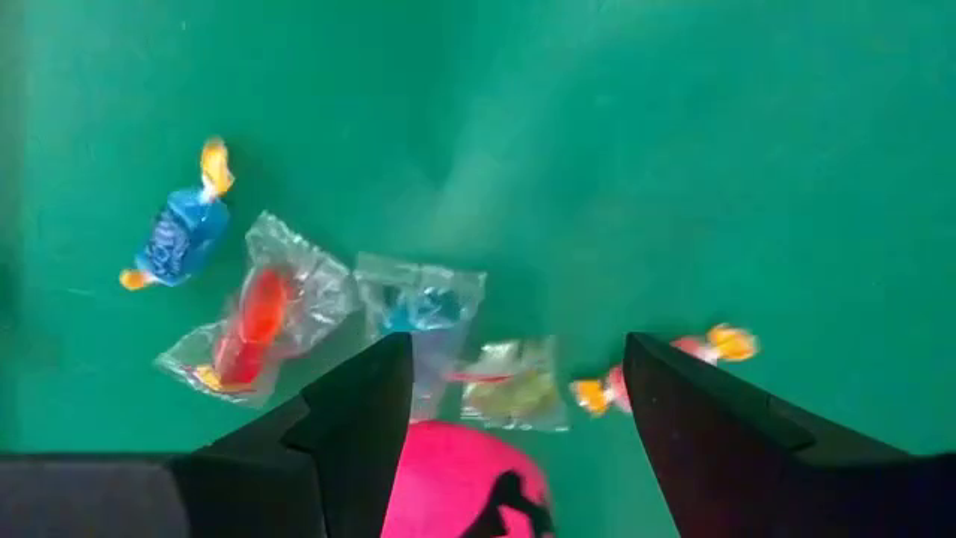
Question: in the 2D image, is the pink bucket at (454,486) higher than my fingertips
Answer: No.

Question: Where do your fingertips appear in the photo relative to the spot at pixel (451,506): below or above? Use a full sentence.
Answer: The fingertips appear above the spot at pixel (451,506) in the photo.

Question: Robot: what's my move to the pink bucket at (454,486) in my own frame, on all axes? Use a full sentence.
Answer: Relative to the jaws and in their own frame, the pink bucket at (454,486) is 0.8 in left, 2.7 in down and 1.3 in forward.

